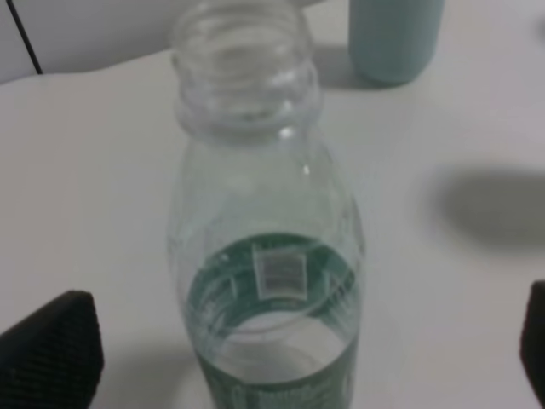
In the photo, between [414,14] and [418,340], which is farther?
[414,14]

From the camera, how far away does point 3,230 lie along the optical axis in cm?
26.5

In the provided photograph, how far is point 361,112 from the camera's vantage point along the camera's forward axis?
1.221 feet

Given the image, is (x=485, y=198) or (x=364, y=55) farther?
(x=364, y=55)

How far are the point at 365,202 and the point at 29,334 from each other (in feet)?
0.72

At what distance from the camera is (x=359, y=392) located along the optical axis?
202mm

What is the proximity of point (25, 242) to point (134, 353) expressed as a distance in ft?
0.30

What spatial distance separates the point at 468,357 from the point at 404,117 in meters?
0.20

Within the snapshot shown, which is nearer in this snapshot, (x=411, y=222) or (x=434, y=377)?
(x=434, y=377)

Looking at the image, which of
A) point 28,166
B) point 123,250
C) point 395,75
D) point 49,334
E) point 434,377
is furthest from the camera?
point 395,75

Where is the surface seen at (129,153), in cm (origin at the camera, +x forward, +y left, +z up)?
(32.3, 9.2, 3.4)

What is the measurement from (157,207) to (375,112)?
0.578 ft

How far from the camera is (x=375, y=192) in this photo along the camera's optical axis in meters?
0.30

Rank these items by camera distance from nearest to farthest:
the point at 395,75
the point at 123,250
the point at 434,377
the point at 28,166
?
the point at 434,377
the point at 123,250
the point at 28,166
the point at 395,75

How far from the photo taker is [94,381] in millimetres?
123

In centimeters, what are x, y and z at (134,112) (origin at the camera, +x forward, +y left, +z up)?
(36.1, 9.9, 6.6)

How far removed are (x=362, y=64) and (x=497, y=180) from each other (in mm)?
144

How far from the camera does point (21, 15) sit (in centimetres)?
40.6

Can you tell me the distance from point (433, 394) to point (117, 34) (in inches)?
14.95

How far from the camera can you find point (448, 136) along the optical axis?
348mm

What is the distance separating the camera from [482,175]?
315 mm

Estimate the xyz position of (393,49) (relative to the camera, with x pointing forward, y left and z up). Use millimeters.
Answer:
(380, -85, 115)

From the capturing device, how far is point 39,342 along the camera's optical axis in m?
0.10
